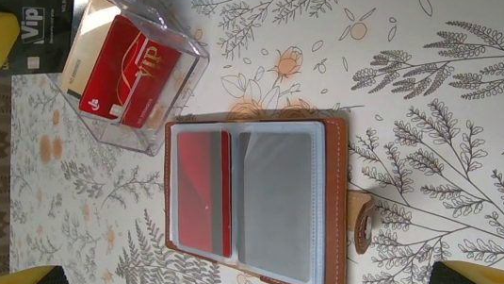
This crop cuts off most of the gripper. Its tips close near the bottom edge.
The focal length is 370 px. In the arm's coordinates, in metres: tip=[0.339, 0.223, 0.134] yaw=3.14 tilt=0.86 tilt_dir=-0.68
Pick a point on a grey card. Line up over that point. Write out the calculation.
Grey card: at (276, 197)
Where the gripper would land: (411, 219)
Gap right in the picture ≈ -0.072 m
Gap up in the picture ≈ 0.009 m
Picture right, in the arm's axes = (cos(yaw), sin(yaw)) = (cos(3.14), sin(3.14)) = (-1.000, 0.002)
Picture up, in the arm's axes = (-sin(yaw), cos(yaw)) = (-0.002, -1.000)
Move = gap right · picture right + gap up · picture up = -0.072 · (-1.000, 0.002) + 0.009 · (-0.002, -1.000) = (0.072, -0.009) m
New position = tip + move = (0.339, 0.223) + (0.072, -0.009) = (0.411, 0.214) m
Length of the move = √(0.072² + (-0.009)²) = 0.073 m
Already lined up (within 0.02 m)? 0.073 ≥ 0.02, so no
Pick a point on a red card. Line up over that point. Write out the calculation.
Red card: at (201, 192)
Where the gripper would land: (411, 219)
Gap right in the picture ≈ -0.140 m
Gap up in the picture ≈ 0.009 m
Picture right, in the arm's axes = (cos(yaw), sin(yaw)) = (cos(3.14), sin(3.14)) = (-1.000, 0.002)
Picture up, in the arm's axes = (-sin(yaw), cos(yaw)) = (-0.002, -1.000)
Move = gap right · picture right + gap up · picture up = -0.140 · (-1.000, 0.002) + 0.009 · (-0.002, -1.000) = (0.140, -0.009) m
New position = tip + move = (0.339, 0.223) + (0.140, -0.009) = (0.479, 0.214) m
Length of the move = √(0.140² + (-0.009)²) = 0.140 m
Already lined up (within 0.02 m)? 0.140 ≥ 0.02, so no
